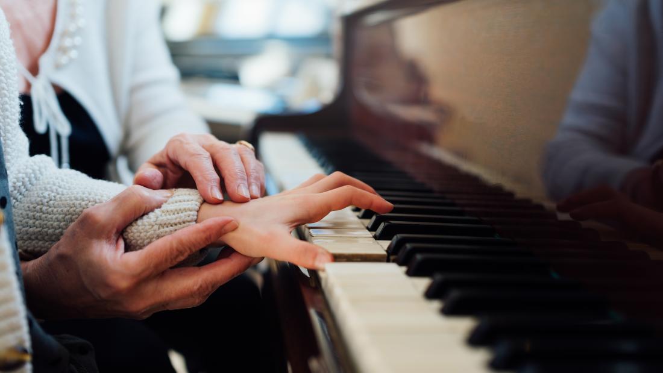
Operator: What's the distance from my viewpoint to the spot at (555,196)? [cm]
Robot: 48.9 cm.
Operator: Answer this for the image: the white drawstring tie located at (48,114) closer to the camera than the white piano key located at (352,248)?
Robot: No.
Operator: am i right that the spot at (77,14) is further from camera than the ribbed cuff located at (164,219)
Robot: Yes.
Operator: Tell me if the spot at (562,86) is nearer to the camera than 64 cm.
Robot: Yes.
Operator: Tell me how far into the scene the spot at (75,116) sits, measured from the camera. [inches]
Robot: 26.8 in.
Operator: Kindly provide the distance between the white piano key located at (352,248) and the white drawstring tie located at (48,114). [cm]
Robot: 33.2 cm.
